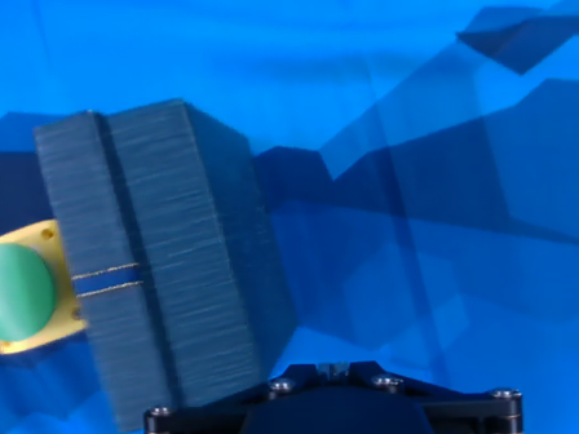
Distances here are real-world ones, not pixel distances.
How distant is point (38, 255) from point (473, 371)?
0.962 feet

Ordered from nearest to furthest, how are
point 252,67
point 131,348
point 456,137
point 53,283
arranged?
1. point 131,348
2. point 53,283
3. point 456,137
4. point 252,67

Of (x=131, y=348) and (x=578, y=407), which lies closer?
(x=131, y=348)

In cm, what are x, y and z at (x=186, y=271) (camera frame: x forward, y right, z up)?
(28.4, -4.9, -2.6)

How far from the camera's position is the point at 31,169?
1.504ft

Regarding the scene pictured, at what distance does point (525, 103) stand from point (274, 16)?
0.184 meters

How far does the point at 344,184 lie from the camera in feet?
1.349

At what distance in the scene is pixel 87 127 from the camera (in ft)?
0.933

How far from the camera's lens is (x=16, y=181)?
0.461 metres

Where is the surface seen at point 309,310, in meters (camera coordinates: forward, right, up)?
(0.420, 0.014, -0.068)

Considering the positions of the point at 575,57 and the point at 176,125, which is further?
the point at 575,57

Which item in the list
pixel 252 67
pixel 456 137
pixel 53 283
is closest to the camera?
pixel 53 283

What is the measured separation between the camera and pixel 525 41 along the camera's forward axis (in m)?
0.381

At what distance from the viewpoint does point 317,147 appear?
1.359 feet

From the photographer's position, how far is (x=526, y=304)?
389mm

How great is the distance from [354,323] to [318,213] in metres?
0.083

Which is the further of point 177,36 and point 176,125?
point 177,36

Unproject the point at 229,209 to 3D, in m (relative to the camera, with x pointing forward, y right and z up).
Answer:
(0.312, -0.032, 0.004)

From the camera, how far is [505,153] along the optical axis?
1.270 ft

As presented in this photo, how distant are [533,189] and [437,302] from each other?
0.102 meters

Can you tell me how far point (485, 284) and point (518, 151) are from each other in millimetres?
94

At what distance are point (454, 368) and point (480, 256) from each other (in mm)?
81

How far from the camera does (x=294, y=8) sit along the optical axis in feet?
1.353
